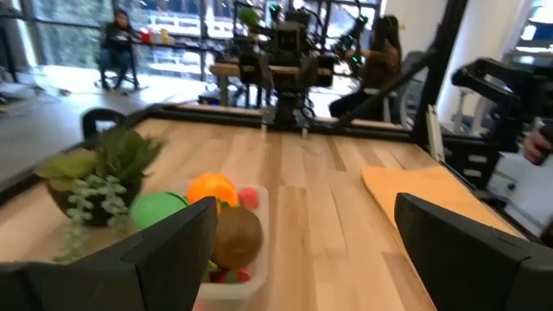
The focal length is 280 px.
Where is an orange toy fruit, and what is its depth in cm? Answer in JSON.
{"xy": [212, 185], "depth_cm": 28.4}
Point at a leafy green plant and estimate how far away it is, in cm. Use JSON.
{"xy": [72, 165], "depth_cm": 31.8}
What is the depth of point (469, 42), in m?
3.659
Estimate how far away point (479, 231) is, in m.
0.072
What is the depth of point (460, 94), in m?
2.816
